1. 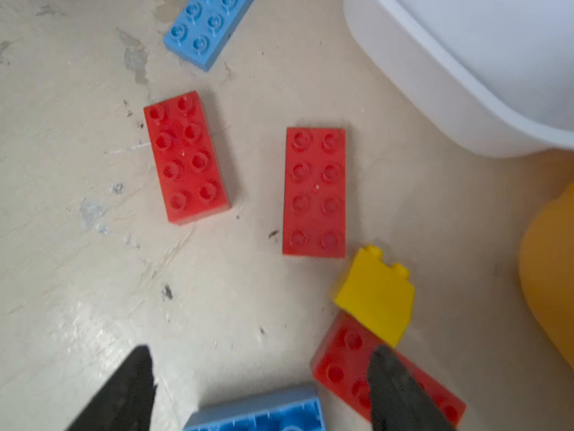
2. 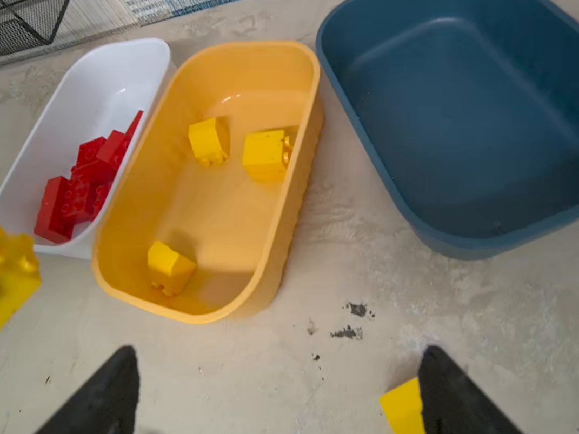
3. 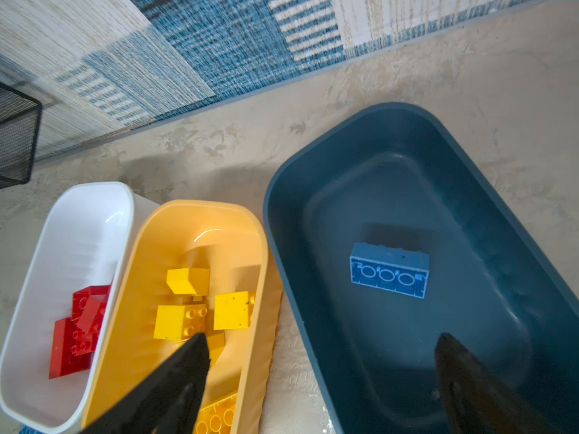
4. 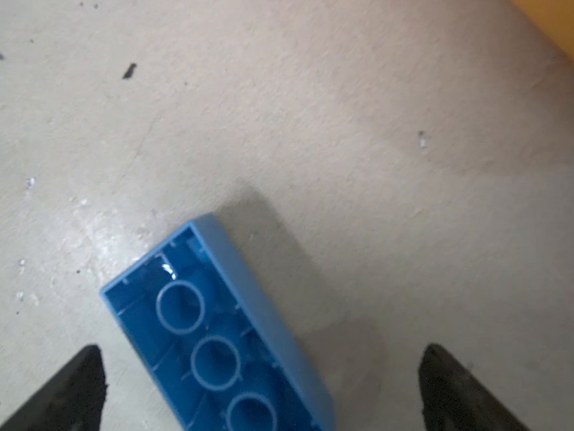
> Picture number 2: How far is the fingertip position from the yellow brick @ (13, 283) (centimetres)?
14.9 centimeters
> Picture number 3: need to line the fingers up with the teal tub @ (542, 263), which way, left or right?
right
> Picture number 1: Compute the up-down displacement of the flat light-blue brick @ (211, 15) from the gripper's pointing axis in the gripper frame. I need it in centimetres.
6.4 centimeters up
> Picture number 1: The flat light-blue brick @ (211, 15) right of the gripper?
no
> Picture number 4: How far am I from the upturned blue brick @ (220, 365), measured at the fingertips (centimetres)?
1.1 centimeters
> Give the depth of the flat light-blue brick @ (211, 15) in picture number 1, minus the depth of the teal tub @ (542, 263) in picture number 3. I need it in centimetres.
7.6 centimeters
